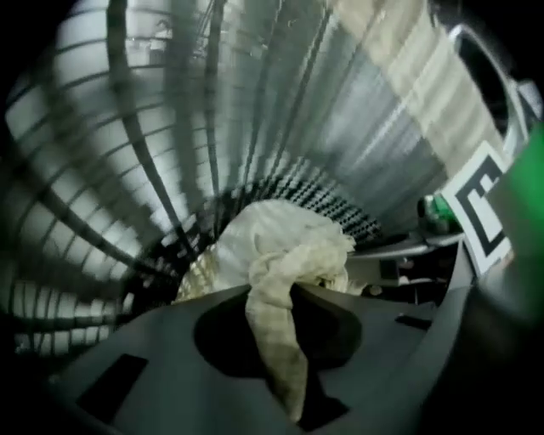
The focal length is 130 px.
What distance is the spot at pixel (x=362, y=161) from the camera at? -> 13.7 cm
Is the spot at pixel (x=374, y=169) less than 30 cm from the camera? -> yep
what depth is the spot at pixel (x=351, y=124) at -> 10.1 cm
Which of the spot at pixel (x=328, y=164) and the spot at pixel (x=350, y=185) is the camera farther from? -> the spot at pixel (x=350, y=185)
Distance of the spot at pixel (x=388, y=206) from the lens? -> 16.8 cm
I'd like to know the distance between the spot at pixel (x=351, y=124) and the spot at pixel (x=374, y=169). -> 7.7 cm
